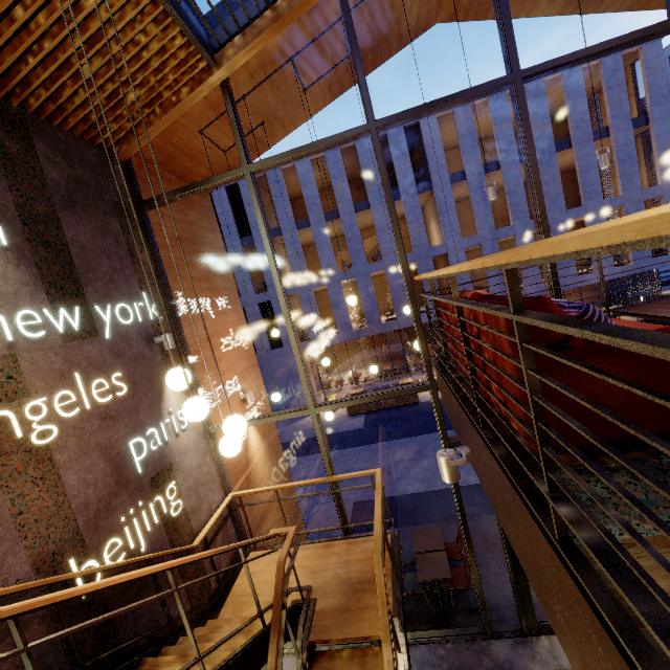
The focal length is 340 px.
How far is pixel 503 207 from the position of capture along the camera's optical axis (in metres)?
26.5

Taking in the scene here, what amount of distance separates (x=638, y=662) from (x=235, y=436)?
2.41 meters

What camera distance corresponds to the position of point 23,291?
350cm

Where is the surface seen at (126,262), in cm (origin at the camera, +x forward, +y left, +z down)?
(504, 314, -109)

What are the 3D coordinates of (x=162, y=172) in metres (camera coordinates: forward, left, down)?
(6.55, 3.37, -3.19)

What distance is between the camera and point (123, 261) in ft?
16.3

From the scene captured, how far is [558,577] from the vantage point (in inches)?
50.8

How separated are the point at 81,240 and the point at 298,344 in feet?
10.7

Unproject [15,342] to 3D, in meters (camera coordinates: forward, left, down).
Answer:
(3.31, 3.16, 0.08)

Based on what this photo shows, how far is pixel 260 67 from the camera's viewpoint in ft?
18.4

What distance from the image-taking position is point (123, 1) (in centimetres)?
354

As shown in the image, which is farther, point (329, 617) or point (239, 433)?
point (329, 617)

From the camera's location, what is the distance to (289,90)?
652cm

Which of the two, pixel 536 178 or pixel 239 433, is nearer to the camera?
pixel 239 433

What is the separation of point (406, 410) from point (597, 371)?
58.3 ft

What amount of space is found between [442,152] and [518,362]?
74.5ft

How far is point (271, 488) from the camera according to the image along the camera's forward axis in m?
5.84

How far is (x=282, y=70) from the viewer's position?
5.95 m

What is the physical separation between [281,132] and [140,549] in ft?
26.7

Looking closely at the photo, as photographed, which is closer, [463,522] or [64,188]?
[64,188]

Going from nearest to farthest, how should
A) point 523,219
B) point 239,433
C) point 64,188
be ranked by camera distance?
point 239,433 < point 64,188 < point 523,219

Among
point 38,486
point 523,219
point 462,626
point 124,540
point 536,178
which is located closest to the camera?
point 38,486

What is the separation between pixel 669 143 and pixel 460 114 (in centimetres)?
1148
